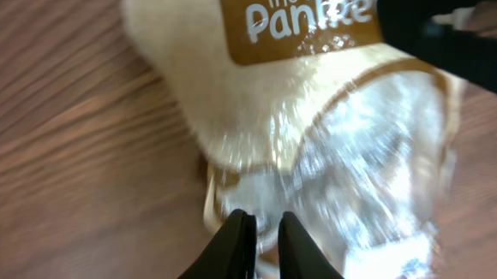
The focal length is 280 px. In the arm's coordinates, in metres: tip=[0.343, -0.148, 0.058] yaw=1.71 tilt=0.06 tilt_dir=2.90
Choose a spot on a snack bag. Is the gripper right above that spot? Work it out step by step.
Snack bag: pixel (332, 142)
Spot straight below the gripper: (260, 152)
Offset right in the picture ~ 0.037 m
Offset up in the picture ~ 0.004 m
Picture right, in the arm's axes = (cos(yaw), sin(yaw)) = (cos(1.71), sin(1.71)) = (-0.139, 0.990)
Picture up, in the arm's axes = (-sin(yaw), cos(yaw)) = (-0.990, -0.139)
Move = offset right * picture right + offset up * picture up = 0.037 * (-0.139, 0.990) + 0.004 * (-0.990, -0.139) = (-0.009, 0.036) m
New position = tip + move = (0.343, -0.148) + (-0.009, 0.036) = (0.334, -0.112) m
Distance to move = sqrt((-0.009)**2 + 0.036**2) = 0.037 m
Lined up (within 0.02 m)? 0.037 >= 0.02, so no
